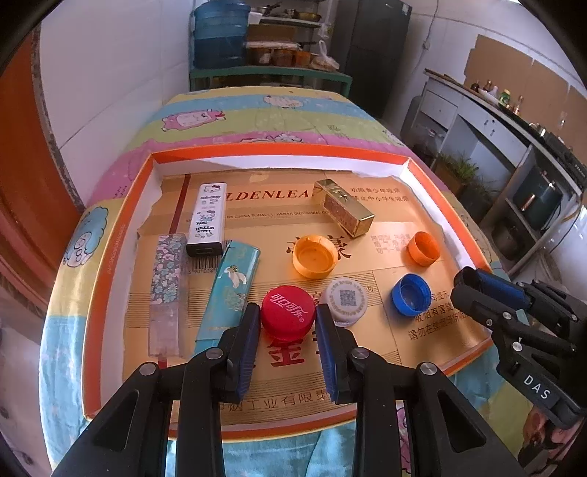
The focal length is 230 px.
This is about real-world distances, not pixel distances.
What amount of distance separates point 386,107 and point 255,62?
174.0 cm

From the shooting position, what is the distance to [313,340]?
0.129 m

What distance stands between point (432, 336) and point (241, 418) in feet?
0.465

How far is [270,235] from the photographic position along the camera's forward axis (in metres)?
0.173

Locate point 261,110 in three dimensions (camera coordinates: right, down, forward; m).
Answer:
(-0.052, -0.264, 0.363)

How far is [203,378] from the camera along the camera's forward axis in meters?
0.065

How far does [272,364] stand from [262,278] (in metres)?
0.057

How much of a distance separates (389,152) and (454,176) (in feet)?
3.608

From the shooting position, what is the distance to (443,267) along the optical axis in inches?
6.98

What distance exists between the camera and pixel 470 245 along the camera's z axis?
16.6 cm

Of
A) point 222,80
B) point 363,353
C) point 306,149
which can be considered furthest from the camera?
point 222,80

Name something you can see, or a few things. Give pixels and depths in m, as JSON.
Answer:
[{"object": "floral lighter", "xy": [167, 279], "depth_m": 0.118}, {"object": "yellow-orange cap", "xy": [314, 255], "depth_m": 0.159}, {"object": "gold box", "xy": [345, 211], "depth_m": 0.174}, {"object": "white lighter", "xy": [207, 218], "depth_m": 0.157}, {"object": "orange-rimmed cardboard tray", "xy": [110, 257], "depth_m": 0.116}, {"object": "blue cap", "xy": [410, 294], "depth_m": 0.150}]

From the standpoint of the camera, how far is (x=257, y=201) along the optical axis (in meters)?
0.195

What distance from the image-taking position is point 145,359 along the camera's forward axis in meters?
0.106

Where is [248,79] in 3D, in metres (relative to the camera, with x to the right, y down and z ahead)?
(-0.322, -1.367, 1.403)

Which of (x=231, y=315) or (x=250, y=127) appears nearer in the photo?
(x=231, y=315)

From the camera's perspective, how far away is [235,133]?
28.8 cm

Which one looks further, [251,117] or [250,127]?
[251,117]
